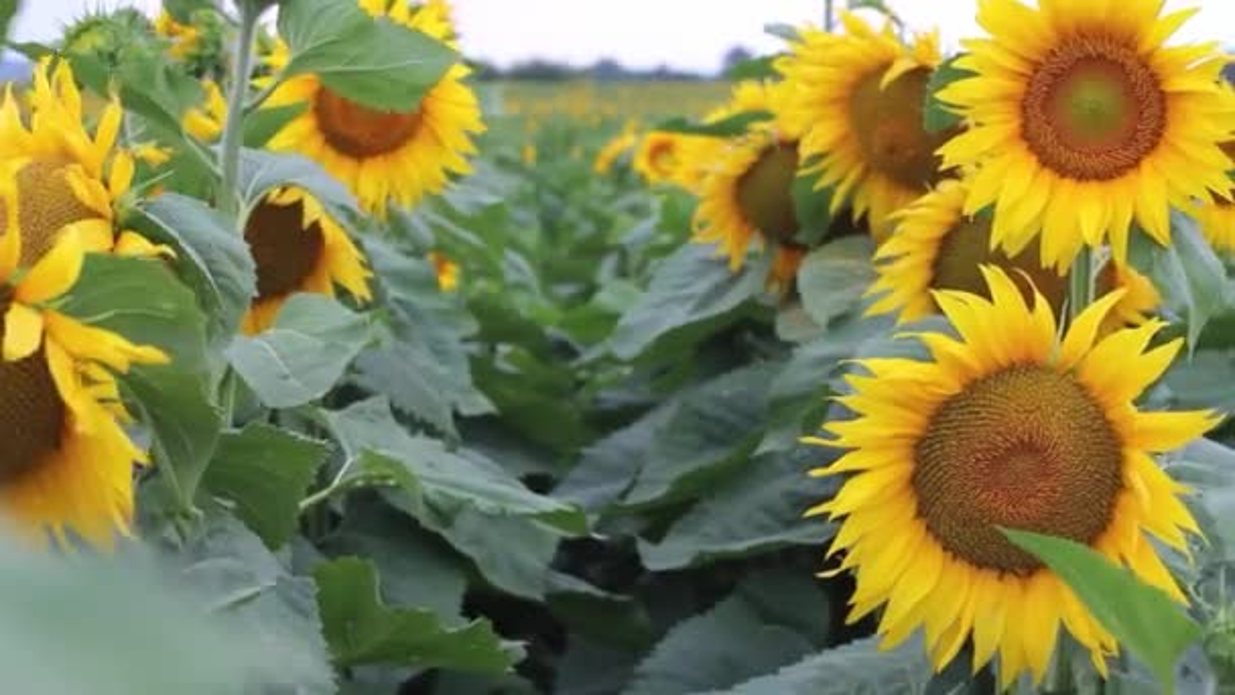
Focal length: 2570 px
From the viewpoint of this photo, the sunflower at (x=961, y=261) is 1.9 m away.
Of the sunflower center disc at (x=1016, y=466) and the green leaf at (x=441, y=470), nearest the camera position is the sunflower center disc.
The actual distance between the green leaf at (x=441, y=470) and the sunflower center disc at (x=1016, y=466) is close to 0.5 m.
